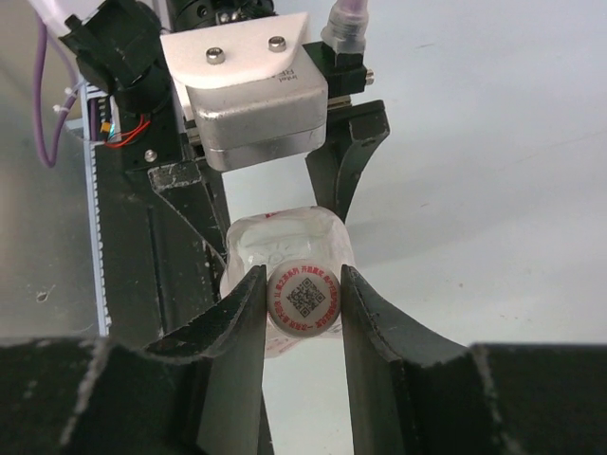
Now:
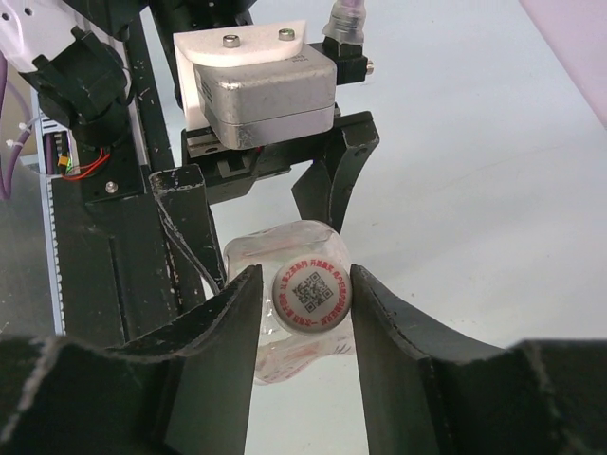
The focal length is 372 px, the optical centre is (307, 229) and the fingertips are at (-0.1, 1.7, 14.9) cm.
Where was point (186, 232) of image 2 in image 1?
[190, 216]
